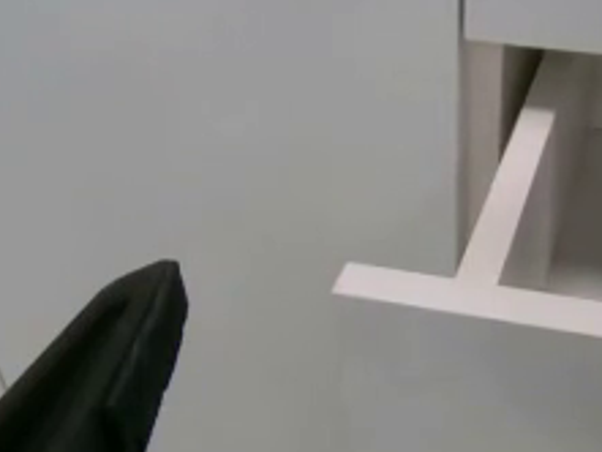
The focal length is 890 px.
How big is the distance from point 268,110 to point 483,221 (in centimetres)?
16.8

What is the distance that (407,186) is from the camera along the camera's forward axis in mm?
509

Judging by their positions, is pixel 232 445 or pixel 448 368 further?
pixel 232 445

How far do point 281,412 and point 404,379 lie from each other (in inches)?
14.01

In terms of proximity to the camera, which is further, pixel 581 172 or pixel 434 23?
pixel 581 172

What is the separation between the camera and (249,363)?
0.633m

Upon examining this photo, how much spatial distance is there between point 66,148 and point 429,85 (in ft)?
0.782

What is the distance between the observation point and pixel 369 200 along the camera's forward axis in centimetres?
52.3

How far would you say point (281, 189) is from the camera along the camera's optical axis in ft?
1.782

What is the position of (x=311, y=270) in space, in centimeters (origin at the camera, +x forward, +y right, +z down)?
(56.8, 0.8, 2.9)

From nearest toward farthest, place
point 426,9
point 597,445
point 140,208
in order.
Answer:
point 597,445, point 426,9, point 140,208

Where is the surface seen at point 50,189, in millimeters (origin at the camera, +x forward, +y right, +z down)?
(612, -156, -21)

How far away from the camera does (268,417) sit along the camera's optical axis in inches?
25.88

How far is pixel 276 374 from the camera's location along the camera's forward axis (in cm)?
63.0

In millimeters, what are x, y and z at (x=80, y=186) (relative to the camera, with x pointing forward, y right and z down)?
(601, -135, -22)

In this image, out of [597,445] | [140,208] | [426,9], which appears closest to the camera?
[597,445]

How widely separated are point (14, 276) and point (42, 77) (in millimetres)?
168

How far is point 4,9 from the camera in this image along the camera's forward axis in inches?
21.64

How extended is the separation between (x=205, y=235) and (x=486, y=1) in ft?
0.780

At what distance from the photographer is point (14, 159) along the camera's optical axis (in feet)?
1.997

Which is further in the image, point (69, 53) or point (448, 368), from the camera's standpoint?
point (69, 53)

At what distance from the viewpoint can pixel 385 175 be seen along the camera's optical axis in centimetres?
51.2

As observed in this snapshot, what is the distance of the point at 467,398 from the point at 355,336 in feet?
0.146
